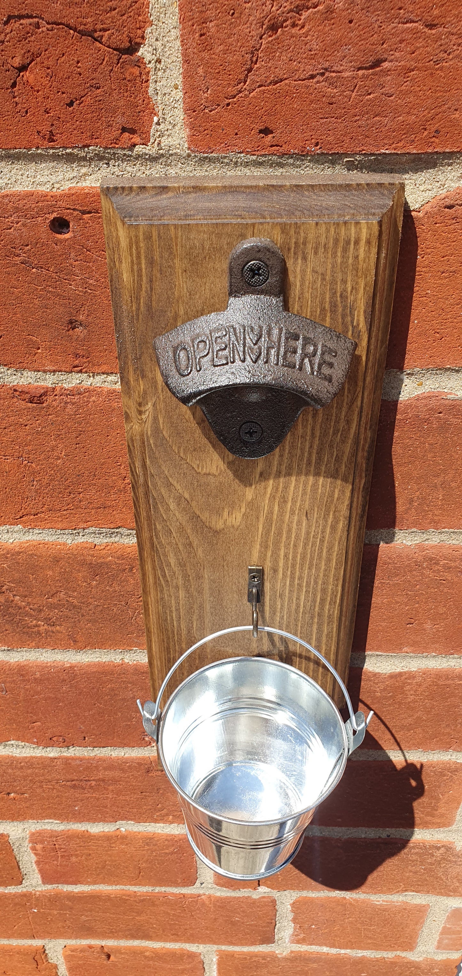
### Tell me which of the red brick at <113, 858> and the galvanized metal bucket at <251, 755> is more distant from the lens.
The red brick is further away.

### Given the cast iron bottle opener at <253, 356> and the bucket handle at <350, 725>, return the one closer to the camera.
The cast iron bottle opener is nearer the lens.

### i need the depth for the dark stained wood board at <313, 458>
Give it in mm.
325 millimeters or so.

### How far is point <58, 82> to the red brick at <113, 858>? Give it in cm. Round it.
It comes to 44 centimeters.

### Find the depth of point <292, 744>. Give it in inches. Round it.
Point <292, 744> sits about 15 inches away.

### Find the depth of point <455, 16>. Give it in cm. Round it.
28 centimeters, roughly.

